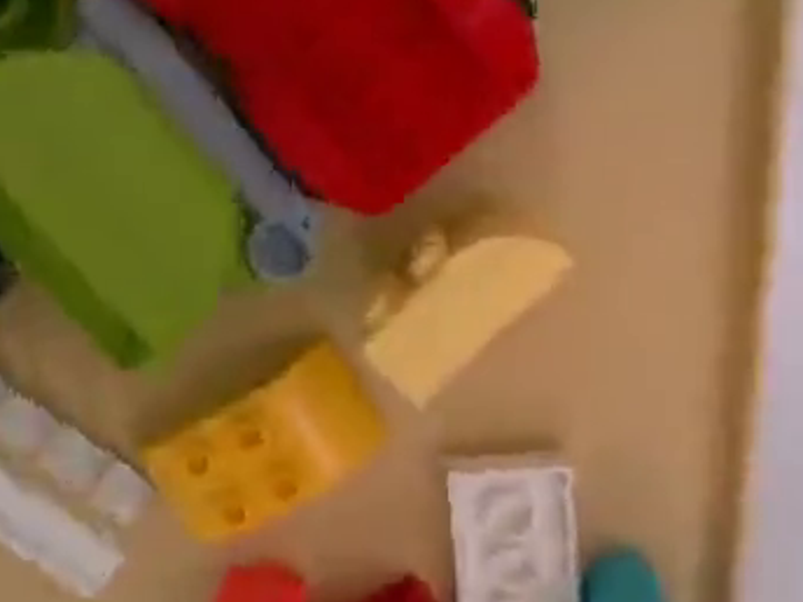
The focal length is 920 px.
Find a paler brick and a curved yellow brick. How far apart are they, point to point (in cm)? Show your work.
Paler brick: pixel (465, 309), depth ≈ 19.9 cm
Curved yellow brick: pixel (262, 446), depth ≈ 22.9 cm
Offset across the image ≈ 5.8 cm
Depth offset = 22.9 - 19.9 = 3.0 cm
Total distance = √(offset across the image² + depth offset²) = √(5.8² + 3.0²) = 6.5 cm
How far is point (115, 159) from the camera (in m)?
0.169
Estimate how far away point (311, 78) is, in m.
0.186
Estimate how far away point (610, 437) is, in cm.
24.1
